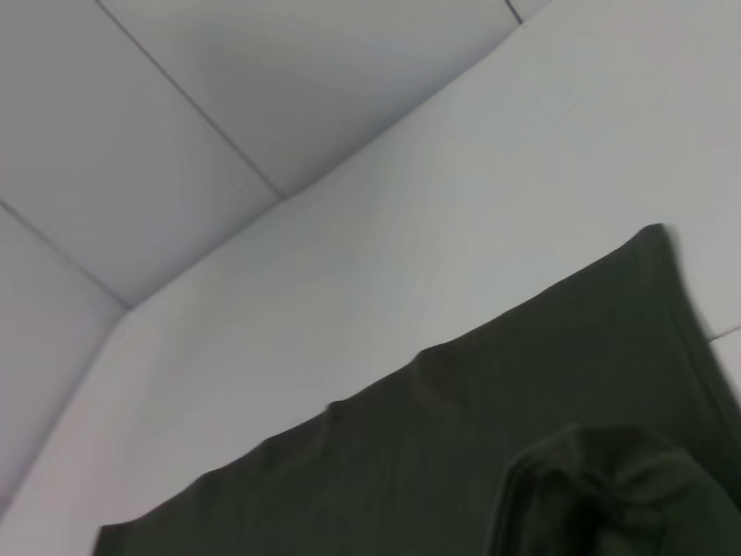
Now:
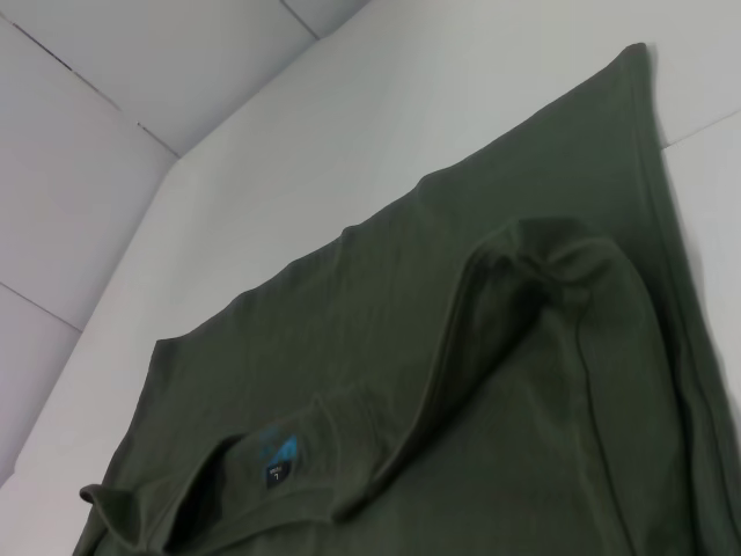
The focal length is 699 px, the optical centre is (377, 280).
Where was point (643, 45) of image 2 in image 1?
[660, 226]
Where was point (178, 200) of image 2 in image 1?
[128, 356]
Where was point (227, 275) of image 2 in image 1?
[186, 449]
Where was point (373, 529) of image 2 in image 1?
out of view
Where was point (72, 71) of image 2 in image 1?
[23, 219]
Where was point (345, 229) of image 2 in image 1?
[330, 405]
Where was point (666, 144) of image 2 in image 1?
[713, 335]
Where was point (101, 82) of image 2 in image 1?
[53, 231]
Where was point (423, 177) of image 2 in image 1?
[419, 352]
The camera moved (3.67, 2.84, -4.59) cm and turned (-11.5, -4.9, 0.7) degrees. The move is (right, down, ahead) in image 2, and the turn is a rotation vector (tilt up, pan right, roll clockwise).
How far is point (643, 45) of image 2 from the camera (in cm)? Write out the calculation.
In image 1: (660, 226)
Lens distortion: small
With the camera's turn undone = (660, 226) rotated by (11.5, 4.9, -0.7) degrees = (743, 71)
Parallax in x = 743 - 643 = 100 px
Pixels from centre = 743 - 377 = 366 px
Depth = (focal length * move right - pixels from centre * move ahead) / parallax = (699 * 3.67 - 366 * (-4.59)) / 100 = (2565.33 - (-1679.94)) / 100 = 4245.27 / 100 = 42.5 cm
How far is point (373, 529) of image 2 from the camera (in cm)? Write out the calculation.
In image 1: out of view, so can't triangulate
Estimated depth ~ 34.6 cm
